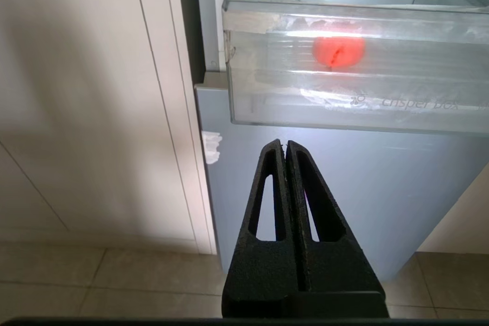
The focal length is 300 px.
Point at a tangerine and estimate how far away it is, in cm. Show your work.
Position in the image: (338, 51)
Opposite edges: (312, 52), (363, 52)
Apparent size = 363 - 312 = 51 px
Physical size ~ 5.8 cm
Depth = focal length * physical size / apparent size = 300 * 5.8 / 51 = 34.1 cm
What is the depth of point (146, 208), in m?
0.954
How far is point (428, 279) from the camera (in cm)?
109.8
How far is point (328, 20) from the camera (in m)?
0.292
